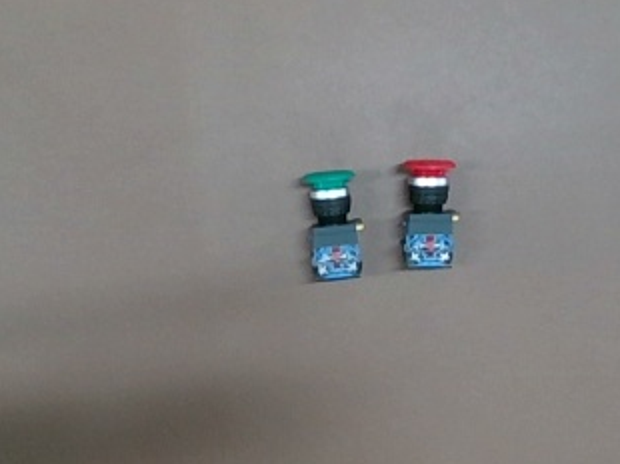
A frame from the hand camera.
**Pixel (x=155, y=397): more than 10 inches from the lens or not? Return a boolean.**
true

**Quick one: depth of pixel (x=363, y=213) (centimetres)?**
58.2 centimetres

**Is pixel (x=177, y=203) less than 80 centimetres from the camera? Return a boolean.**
true

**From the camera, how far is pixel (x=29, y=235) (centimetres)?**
58.7 centimetres

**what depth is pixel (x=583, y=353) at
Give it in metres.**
0.587 metres

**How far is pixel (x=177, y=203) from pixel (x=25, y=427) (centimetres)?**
21.2 centimetres

